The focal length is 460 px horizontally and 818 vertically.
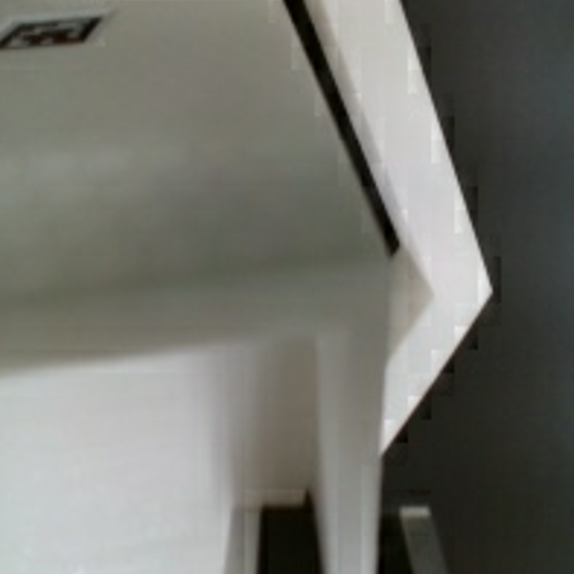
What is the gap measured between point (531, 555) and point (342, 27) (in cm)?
24.1

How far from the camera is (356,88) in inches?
6.10

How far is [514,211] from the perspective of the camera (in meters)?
0.219

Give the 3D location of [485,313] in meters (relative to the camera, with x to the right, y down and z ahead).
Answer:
(0.099, 0.007, 0.229)

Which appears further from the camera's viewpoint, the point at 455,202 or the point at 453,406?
the point at 453,406

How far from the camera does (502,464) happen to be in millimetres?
260

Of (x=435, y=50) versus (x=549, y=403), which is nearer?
(x=435, y=50)

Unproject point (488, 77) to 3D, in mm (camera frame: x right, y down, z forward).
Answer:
(87, -51, 198)

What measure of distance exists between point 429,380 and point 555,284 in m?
0.093

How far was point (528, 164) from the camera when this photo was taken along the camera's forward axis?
214 millimetres

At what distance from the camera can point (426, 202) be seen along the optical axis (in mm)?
171

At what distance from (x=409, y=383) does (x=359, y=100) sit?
7.2 centimetres

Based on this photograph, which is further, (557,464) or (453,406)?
(557,464)

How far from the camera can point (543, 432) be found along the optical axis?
262 millimetres

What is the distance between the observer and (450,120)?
0.649 ft

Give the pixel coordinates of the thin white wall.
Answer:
[359,415]

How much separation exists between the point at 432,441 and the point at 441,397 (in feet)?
0.051

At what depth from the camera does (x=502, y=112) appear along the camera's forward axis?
0.669ft
